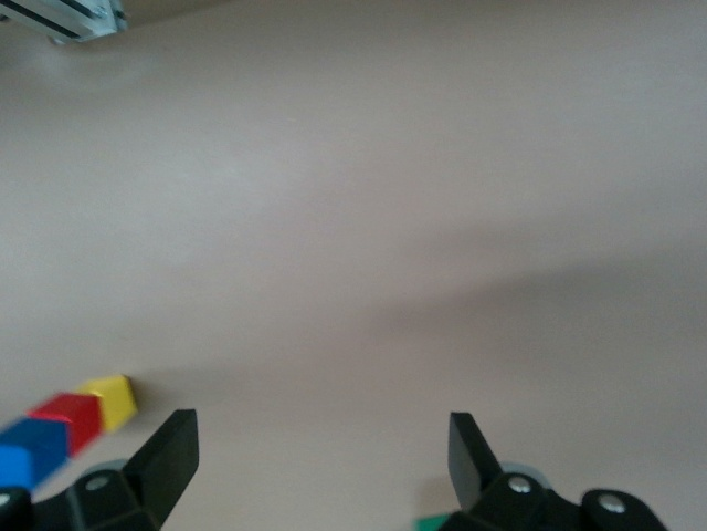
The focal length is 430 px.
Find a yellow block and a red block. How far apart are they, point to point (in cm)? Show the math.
Yellow block: at (114, 389), depth ≈ 50.5 cm
Red block: at (74, 409), depth ≈ 44.6 cm
Gap in the image plane ≈ 1.0 cm
Depth gap = 50.5 − 44.6 = 5.9 cm
Straight-line distance = √(gap in the image plane² + depth gap²) = √(1.0² + 5.9²) = 6.0 cm
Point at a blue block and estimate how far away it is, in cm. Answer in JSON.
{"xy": [33, 445], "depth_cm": 39.1}
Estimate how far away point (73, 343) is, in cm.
52.9
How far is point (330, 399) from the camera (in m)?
0.516
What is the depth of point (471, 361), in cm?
49.5
